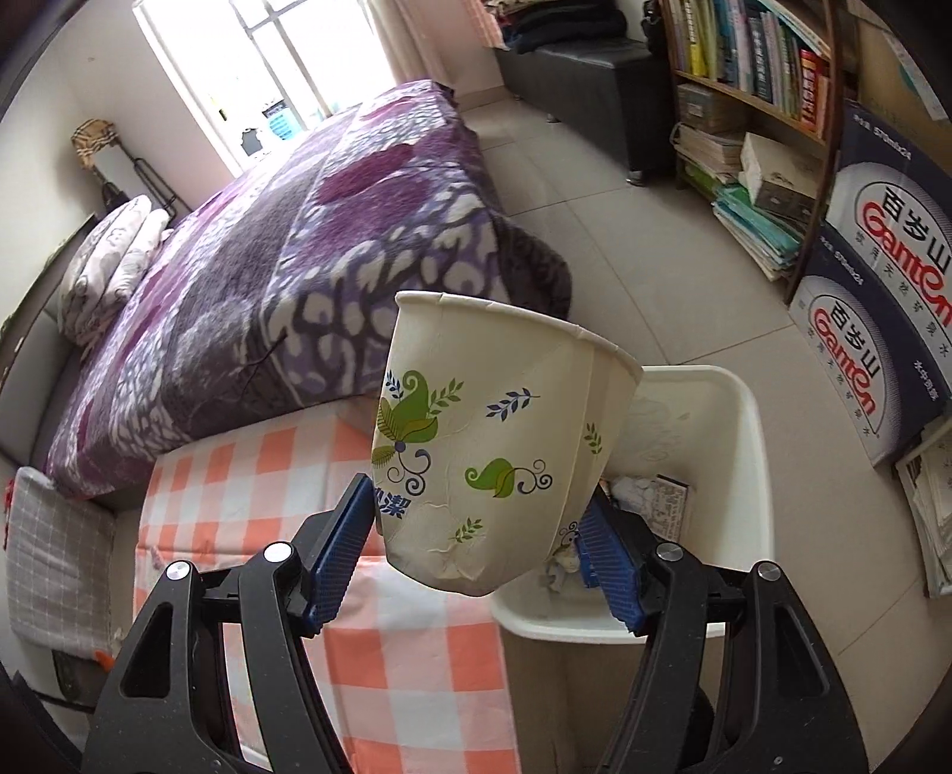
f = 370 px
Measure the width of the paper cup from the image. Roughly 6.0 cm.
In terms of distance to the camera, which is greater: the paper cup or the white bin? The white bin.
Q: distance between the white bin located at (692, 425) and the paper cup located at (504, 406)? Roughly 34.0 cm.
